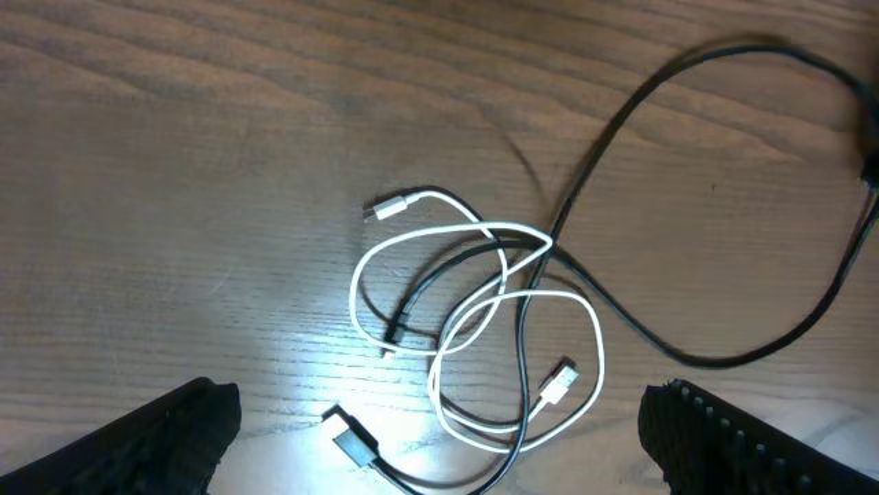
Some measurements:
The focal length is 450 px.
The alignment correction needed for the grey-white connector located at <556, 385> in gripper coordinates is 7 cm right and 13 cm down.
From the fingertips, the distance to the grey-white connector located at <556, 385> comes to 21 cm.
